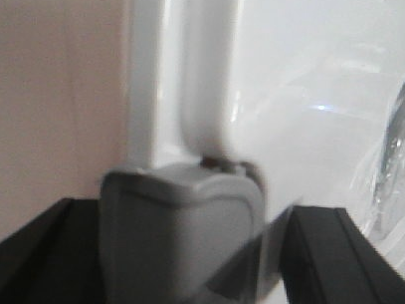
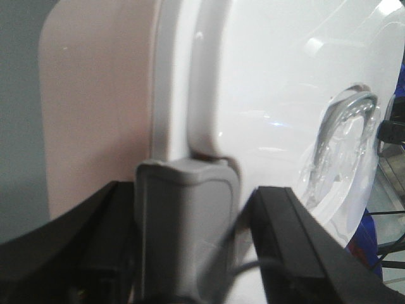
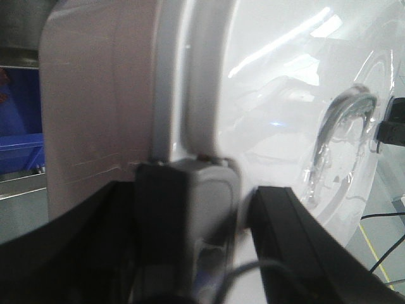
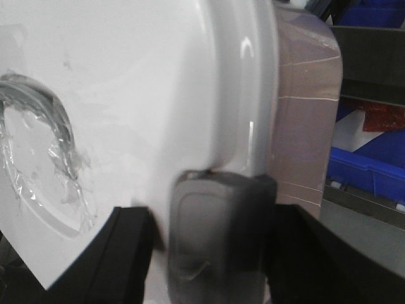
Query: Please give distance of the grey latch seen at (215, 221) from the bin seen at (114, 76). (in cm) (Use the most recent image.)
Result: 6.2 cm
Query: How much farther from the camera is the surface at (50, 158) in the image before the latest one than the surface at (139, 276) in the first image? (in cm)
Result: 5.7 cm
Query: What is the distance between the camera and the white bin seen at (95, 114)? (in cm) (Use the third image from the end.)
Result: 10.5 cm
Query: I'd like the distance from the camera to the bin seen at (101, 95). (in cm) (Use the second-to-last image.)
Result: 11.2 cm
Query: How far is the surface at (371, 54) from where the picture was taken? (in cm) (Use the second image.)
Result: 18.6 cm
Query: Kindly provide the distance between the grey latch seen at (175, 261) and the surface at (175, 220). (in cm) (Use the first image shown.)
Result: 0.8 cm
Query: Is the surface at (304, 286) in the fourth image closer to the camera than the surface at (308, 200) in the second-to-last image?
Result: yes
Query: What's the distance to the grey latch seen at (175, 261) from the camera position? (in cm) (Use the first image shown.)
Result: 8.9 cm
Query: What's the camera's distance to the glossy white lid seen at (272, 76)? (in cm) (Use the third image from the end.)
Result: 11.0 cm
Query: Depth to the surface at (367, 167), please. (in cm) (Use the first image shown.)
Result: 16.2 cm
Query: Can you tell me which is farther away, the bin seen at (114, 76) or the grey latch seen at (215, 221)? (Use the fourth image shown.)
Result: the bin
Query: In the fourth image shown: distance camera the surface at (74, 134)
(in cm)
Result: 13.9 cm
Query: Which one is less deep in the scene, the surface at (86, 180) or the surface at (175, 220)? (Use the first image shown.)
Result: the surface at (175, 220)
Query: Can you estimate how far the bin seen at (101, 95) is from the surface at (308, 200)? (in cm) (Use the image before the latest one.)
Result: 12.5 cm
